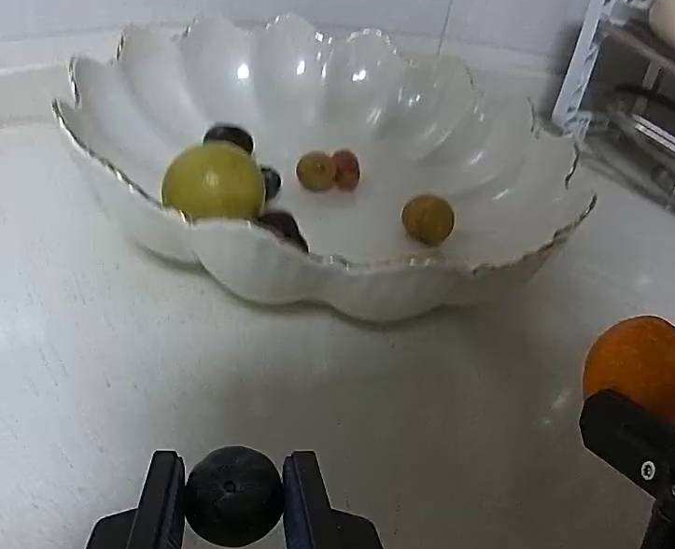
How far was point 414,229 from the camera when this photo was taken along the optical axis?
0.306m

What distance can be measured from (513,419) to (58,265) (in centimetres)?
22.5

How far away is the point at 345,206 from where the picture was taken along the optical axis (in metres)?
0.326

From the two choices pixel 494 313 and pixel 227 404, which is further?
pixel 494 313

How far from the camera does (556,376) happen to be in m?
0.268

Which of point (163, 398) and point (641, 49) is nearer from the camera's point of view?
point (163, 398)

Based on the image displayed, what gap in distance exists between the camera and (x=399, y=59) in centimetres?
39.9

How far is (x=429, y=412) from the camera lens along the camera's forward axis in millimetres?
235

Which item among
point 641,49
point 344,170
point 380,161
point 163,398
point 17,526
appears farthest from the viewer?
point 641,49

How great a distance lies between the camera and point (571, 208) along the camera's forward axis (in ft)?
0.882

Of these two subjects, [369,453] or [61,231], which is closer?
[369,453]

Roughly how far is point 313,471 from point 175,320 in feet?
0.493

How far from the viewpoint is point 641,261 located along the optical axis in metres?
0.380

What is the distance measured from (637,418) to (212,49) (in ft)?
1.116

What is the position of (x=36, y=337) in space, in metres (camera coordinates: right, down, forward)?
(-0.127, 0.026, 0.219)

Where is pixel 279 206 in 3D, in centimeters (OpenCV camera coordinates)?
(-3.1, -3.7, 31.3)

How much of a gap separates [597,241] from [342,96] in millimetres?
208

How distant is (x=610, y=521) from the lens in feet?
0.682

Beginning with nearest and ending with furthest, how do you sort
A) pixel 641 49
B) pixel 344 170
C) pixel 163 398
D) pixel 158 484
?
pixel 158 484
pixel 163 398
pixel 344 170
pixel 641 49

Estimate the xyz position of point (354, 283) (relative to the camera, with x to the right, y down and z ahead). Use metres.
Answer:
(0.006, 0.003, 0.205)

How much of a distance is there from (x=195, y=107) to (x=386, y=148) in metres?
0.131

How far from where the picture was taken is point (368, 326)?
266 millimetres

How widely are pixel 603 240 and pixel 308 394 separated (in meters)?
0.271
